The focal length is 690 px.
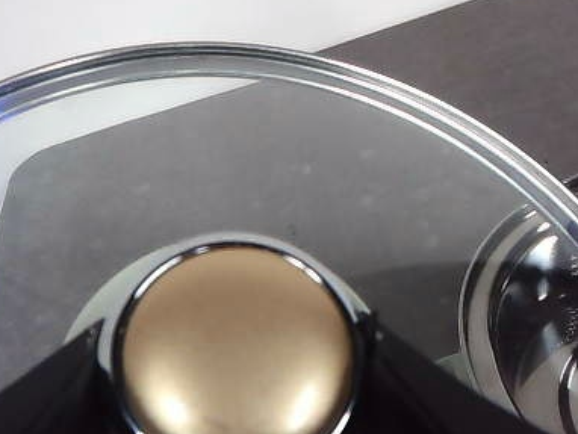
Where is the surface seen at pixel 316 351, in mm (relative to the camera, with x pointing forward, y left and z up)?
(106, -4, -21)

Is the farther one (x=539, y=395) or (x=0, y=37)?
(x=0, y=37)

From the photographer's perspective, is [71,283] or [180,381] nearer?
[180,381]

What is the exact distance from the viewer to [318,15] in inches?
31.03

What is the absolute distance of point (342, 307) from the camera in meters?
0.113

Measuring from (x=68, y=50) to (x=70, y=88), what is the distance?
0.630m

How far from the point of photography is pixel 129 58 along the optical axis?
18.0 cm

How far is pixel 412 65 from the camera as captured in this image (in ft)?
2.624

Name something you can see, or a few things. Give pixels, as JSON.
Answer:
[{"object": "round glass lid", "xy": [41, 182]}]

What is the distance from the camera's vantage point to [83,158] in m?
0.853

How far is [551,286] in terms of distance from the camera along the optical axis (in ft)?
1.335

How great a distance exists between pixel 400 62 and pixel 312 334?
0.742 m

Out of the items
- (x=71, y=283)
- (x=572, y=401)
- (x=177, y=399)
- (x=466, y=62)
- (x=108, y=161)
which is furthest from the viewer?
(x=108, y=161)

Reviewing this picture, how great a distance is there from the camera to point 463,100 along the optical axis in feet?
2.403

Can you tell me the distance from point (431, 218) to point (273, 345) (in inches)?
20.86

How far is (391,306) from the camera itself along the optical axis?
1.846 ft

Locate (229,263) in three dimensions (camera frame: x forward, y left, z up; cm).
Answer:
(11.2, 1.0, -0.8)

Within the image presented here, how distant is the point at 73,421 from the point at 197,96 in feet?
2.569
